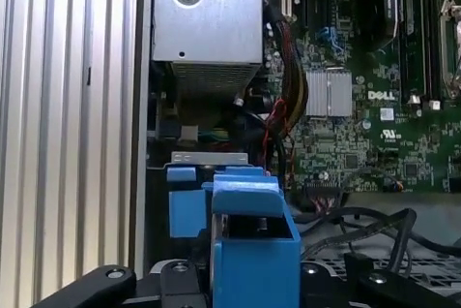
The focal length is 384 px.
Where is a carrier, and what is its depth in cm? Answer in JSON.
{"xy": [255, 267], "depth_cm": 10.0}
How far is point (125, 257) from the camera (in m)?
0.361
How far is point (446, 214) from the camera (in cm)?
37.1
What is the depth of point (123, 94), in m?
0.379
